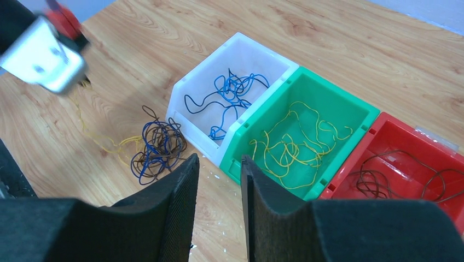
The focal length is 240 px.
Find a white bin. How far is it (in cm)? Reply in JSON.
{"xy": [242, 55], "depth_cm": 40.0}
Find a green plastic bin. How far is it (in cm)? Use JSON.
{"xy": [343, 110], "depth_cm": 32.4}
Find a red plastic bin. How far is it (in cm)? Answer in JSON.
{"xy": [390, 136], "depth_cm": 29.3}
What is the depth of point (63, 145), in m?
0.409
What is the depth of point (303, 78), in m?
0.335
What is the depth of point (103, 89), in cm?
46.0
